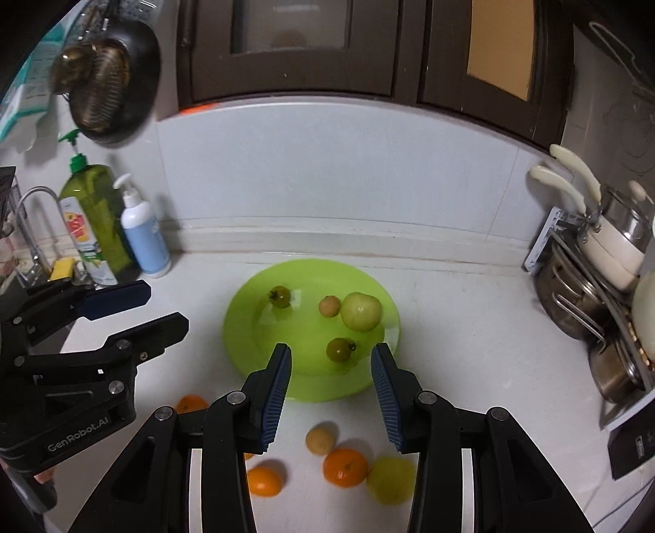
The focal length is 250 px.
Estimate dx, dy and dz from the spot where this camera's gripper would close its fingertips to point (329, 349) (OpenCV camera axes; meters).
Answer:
(-0.003, 0.039, 0.146)

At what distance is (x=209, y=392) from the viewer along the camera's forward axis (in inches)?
9.61

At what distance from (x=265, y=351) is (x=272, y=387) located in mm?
211

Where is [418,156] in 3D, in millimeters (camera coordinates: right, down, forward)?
(130, -186, 327)

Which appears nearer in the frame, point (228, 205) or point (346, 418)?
point (346, 418)

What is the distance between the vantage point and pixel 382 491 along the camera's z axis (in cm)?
15.3

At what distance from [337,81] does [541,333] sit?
1.768 ft

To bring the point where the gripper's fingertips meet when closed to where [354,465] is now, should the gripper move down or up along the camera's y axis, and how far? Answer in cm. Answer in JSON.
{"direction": "down", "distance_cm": 12.0}

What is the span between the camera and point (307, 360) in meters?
0.28

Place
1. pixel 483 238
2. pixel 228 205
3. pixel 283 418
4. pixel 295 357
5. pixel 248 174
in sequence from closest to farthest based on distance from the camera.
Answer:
pixel 283 418 < pixel 295 357 < pixel 248 174 < pixel 228 205 < pixel 483 238

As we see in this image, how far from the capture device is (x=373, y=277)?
400 mm

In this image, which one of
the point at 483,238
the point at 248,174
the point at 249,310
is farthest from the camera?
the point at 483,238

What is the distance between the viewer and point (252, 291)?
33.8 centimetres

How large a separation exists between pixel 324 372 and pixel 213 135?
35.8 cm

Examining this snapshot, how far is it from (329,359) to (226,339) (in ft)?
0.41

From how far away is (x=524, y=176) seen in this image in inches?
12.82

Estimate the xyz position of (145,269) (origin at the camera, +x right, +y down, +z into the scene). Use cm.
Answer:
(-31.6, -2.1, 34.7)

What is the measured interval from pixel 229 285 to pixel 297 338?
0.15m

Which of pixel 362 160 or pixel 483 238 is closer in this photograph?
pixel 362 160

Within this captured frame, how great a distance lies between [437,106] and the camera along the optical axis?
0.32 m

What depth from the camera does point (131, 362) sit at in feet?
0.28

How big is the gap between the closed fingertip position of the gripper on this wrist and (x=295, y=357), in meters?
0.17

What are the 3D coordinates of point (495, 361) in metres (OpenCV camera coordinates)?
(0.233, 0.112, 0.289)

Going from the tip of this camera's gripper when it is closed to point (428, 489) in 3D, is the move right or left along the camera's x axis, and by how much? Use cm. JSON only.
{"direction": "right", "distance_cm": 2.1}

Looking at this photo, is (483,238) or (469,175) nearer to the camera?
(469,175)

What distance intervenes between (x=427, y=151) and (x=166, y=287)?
466 mm

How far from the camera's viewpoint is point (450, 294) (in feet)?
1.25
